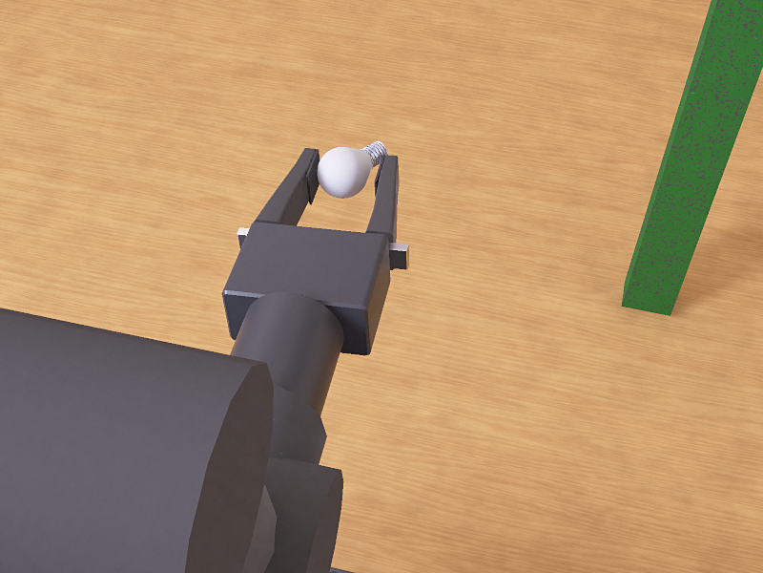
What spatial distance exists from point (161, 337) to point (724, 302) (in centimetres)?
88.6

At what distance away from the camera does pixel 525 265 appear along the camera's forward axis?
1.858 m

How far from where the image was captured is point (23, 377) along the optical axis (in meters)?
0.307

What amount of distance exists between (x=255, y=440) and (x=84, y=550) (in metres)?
0.068

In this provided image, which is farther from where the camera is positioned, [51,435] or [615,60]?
[615,60]

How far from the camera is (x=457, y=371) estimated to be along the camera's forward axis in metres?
1.723

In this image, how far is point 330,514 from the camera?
51.2 cm

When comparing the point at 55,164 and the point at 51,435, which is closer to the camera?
the point at 51,435

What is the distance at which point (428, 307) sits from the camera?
1797mm

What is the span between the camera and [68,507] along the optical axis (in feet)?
0.959

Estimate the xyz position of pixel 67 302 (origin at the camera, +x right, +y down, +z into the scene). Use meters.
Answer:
(-0.489, 0.024, 1.782)

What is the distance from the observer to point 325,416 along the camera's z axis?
1.665 metres

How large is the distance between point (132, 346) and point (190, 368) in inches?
0.77

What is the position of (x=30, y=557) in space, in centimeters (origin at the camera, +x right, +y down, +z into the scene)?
(-9.1, 7.0, 29.6)

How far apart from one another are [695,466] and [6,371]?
1451 millimetres

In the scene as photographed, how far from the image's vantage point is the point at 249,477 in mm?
348

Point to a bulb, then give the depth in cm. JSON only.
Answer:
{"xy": [348, 169], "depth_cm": 69.5}

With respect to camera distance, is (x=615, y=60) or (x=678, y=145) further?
(x=615, y=60)
